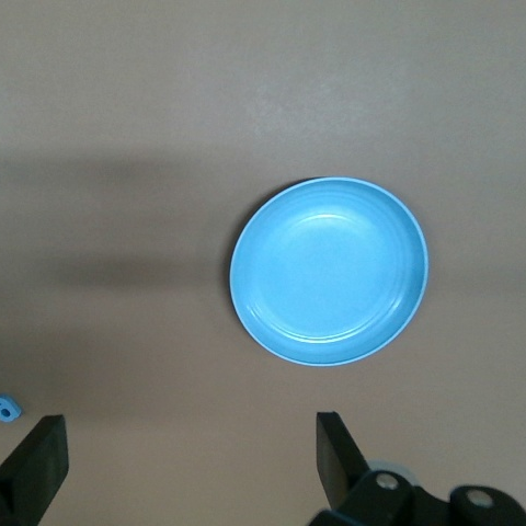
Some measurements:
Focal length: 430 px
1. How should I move — left/right, up/down — so the gripper aims at the blue plate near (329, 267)?
[A] right: 126mm and up: 24mm [B] right: 126mm and down: 24mm [C] left: 126mm and up: 24mm [D] left: 126mm and down: 24mm
[A] right: 126mm and up: 24mm
2. Along the gripper's pointing direction, how far is the fingertip plane from the blue plate?
[A] 278mm [B] 425mm [C] 648mm [D] 182mm
[A] 278mm
